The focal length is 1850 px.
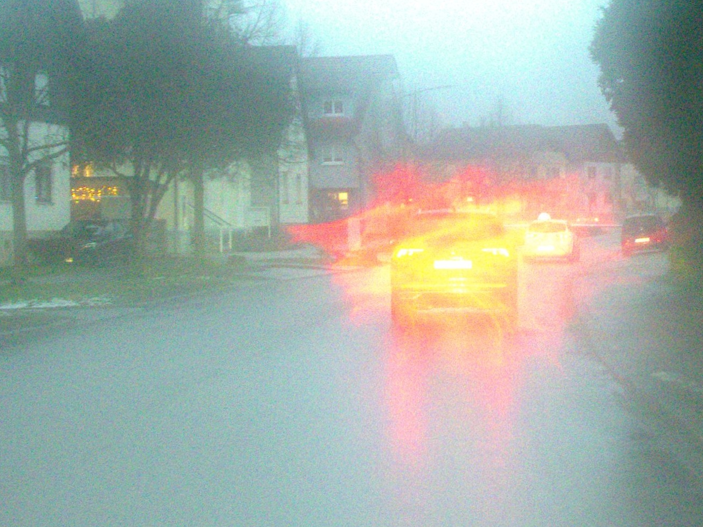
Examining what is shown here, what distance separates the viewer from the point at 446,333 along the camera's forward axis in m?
25.2

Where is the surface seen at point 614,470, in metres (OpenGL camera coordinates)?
(1.51, -1.19, -10.63)

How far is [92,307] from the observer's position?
32.9 meters

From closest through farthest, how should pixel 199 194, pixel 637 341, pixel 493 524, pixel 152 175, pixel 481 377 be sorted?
1. pixel 493 524
2. pixel 637 341
3. pixel 481 377
4. pixel 152 175
5. pixel 199 194

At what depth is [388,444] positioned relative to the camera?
39.9ft

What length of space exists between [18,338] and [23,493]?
1441 centimetres

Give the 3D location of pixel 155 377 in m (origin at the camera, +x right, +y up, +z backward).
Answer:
(-1.84, -1.06, -17.43)

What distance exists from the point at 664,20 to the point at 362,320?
18.7 feet

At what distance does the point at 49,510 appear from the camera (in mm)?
9472

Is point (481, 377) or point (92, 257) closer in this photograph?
point (481, 377)

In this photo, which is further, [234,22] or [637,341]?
[234,22]

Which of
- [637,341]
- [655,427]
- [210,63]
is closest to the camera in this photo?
[655,427]

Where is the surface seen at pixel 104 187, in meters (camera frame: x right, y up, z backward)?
(-9.15, 2.79, -68.78)

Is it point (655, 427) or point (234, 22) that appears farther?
point (234, 22)

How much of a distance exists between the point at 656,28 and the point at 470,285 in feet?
16.1

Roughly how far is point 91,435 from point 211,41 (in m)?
41.1

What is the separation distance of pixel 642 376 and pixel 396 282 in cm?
915

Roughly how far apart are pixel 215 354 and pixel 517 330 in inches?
252

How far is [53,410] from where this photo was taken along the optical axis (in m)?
14.4

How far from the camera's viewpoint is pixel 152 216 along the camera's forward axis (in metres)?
63.7

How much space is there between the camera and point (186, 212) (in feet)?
242

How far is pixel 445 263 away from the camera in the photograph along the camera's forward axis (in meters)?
25.2

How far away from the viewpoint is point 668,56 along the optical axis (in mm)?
24341
